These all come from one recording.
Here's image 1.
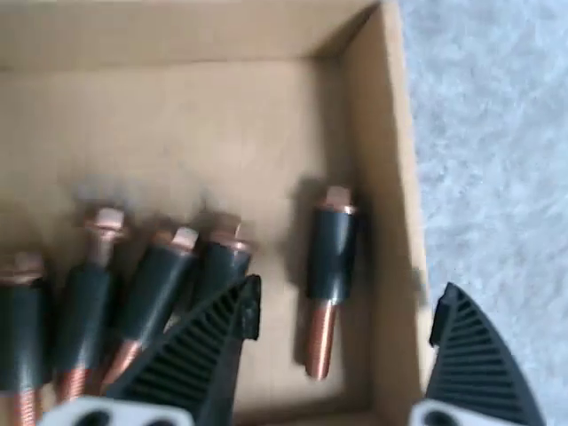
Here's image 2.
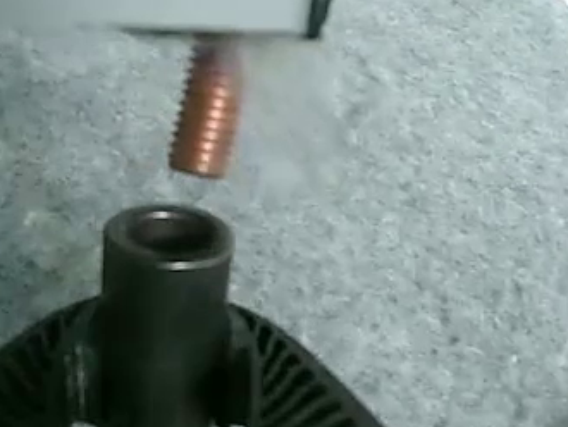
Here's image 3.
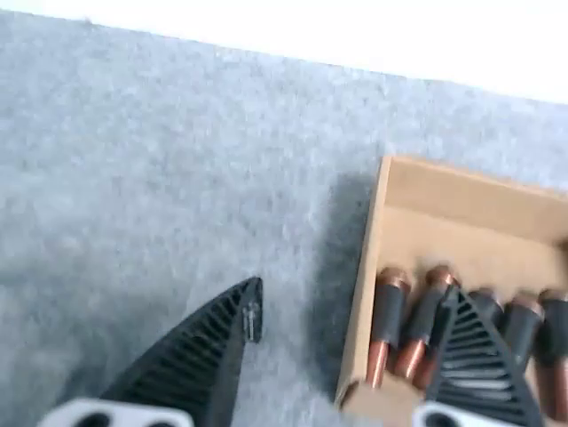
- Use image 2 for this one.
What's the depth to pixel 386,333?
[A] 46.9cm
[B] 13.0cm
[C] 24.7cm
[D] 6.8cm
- [C] 24.7cm
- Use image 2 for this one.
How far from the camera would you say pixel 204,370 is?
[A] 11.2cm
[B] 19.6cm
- [A] 11.2cm
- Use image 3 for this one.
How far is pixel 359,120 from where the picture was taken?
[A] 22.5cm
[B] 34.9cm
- [B] 34.9cm
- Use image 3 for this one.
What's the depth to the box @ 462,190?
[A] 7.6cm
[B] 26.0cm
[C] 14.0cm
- [B] 26.0cm
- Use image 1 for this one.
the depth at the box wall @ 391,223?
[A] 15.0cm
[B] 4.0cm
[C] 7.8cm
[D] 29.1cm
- [A] 15.0cm
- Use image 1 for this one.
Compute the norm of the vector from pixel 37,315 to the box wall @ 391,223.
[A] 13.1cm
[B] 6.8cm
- [A] 13.1cm
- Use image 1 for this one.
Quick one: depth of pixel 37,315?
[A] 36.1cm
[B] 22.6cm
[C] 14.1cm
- [C] 14.1cm
